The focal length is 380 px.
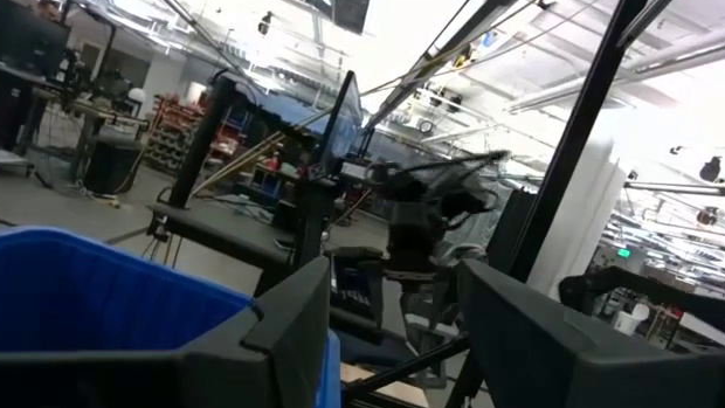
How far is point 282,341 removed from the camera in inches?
2.46

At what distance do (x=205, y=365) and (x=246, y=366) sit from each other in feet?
0.04

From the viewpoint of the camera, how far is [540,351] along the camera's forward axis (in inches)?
2.59

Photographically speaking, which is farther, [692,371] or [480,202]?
[480,202]

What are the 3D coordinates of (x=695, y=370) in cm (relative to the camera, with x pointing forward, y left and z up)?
(3.9, -3.5, -1.7)

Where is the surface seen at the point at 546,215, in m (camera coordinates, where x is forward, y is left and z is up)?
(0.627, -0.306, -0.019)

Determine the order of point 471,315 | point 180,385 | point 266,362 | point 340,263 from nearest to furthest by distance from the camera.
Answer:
1. point 180,385
2. point 266,362
3. point 471,315
4. point 340,263

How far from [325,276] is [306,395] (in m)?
0.03

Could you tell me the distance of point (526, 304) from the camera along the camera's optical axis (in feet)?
0.25

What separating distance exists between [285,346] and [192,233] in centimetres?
101.3

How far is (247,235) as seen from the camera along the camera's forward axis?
1034 millimetres

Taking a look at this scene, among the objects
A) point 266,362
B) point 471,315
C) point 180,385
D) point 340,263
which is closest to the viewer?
point 180,385

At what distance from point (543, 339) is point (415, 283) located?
408 mm

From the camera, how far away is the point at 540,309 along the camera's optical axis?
73 millimetres

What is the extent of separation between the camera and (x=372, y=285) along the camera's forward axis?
457 mm

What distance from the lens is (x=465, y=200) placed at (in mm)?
484

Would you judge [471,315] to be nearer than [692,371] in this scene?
No

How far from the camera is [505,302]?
0.255ft

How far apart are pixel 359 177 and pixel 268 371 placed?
642 millimetres

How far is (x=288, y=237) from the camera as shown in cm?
117.3

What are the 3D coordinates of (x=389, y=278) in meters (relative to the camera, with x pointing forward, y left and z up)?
(0.468, -0.034, -0.093)

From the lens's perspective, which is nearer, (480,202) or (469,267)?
(469,267)
